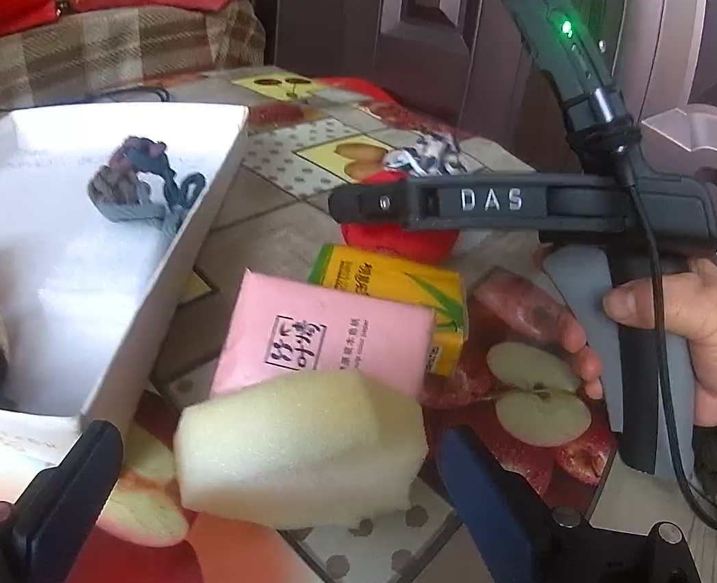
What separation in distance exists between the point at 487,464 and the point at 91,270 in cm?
19.2

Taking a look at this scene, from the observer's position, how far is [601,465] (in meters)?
0.161

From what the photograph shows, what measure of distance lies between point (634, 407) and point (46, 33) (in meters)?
0.774

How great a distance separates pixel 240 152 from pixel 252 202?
0.051 metres

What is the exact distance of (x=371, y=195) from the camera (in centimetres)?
17.7

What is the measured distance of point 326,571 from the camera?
11.2 centimetres

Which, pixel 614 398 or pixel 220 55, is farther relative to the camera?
pixel 220 55

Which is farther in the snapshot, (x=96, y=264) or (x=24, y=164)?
(x=24, y=164)

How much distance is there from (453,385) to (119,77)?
2.232 feet

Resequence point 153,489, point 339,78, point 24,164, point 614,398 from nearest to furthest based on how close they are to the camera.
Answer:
point 153,489
point 614,398
point 24,164
point 339,78

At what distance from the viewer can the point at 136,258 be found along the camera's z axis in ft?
0.598

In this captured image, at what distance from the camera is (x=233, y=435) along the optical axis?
0.097 metres

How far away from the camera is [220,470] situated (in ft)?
0.315

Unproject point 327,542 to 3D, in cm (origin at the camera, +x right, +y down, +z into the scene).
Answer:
(-0.7, 8.1, 11.9)

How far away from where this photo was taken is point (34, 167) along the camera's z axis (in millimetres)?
267

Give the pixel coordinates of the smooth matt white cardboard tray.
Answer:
[162, 309]

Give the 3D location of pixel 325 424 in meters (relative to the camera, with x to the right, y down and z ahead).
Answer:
(-0.007, 0.032, 0.097)

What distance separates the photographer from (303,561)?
0.112m
